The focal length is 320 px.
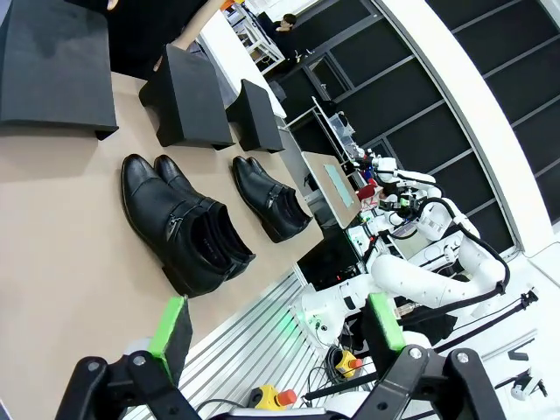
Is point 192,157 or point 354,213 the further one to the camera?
point 354,213

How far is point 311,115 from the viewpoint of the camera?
4.791 m

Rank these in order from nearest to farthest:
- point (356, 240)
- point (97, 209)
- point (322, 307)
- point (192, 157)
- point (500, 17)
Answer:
point (97, 209) < point (192, 157) < point (322, 307) < point (356, 240) < point (500, 17)

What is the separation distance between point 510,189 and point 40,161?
477.6 centimetres

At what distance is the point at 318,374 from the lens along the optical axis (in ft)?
3.215

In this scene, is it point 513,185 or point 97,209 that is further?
point 513,185

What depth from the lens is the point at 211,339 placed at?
0.688m

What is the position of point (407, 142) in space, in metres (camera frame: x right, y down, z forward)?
(1.896, -1.078, 4.371)

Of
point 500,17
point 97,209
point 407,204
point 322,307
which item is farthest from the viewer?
point 500,17

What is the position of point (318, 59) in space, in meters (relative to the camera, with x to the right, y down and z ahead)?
(0.624, -2.455, 4.600)

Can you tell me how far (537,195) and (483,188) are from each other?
0.871m

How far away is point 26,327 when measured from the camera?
0.848 ft

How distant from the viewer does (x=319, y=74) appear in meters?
4.667

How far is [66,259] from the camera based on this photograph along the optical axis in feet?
1.149

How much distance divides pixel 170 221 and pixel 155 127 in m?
0.305

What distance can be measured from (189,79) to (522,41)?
4.850 m

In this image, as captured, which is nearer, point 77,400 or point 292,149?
point 77,400

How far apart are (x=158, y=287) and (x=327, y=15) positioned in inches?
204.20

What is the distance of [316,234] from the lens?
120.6 cm

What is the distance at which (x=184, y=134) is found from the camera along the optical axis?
62.8 centimetres

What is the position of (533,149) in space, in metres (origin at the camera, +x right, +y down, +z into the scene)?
(3.552, -0.919, 3.358)

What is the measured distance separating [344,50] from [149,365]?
202.46 inches

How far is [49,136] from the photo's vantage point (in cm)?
39.5
